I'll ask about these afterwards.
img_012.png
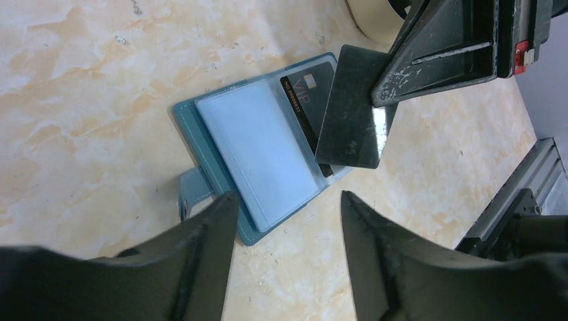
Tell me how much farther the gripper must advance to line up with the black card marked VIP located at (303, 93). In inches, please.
About 4.1 inches.

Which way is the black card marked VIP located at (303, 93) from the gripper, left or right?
Right.

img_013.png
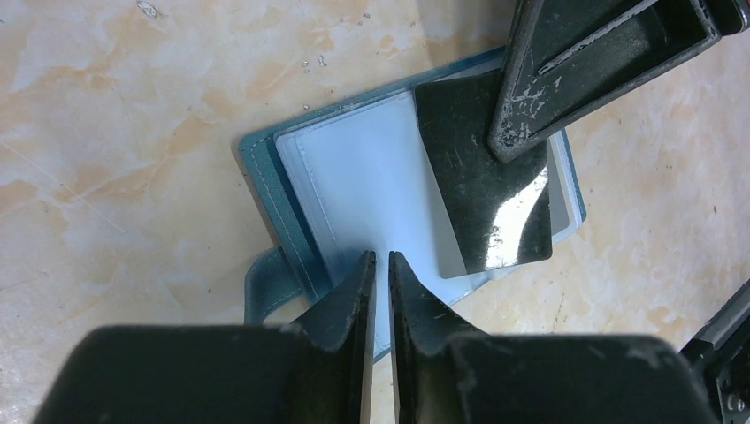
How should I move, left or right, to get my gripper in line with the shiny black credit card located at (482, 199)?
Right.

